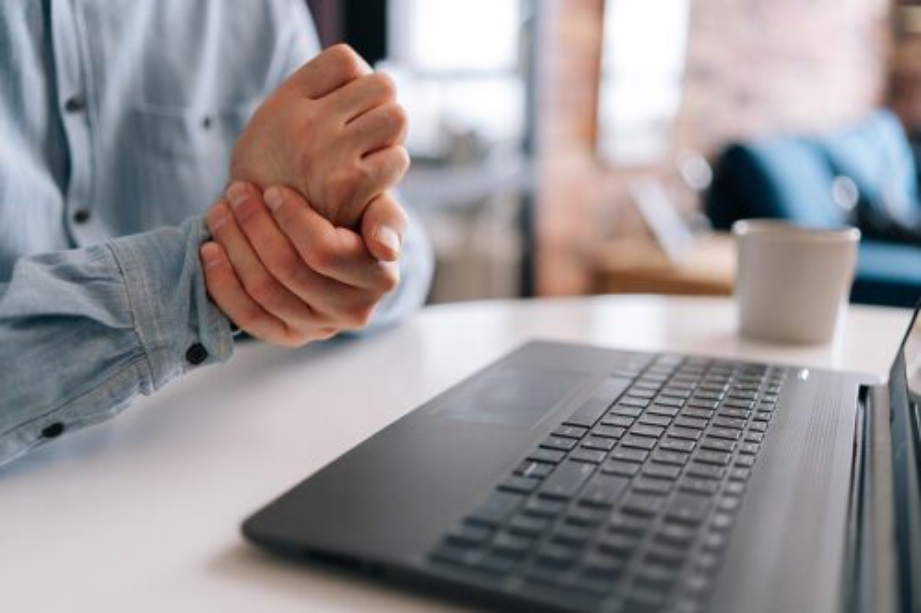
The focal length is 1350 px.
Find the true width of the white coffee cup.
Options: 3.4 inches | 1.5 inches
3.4 inches
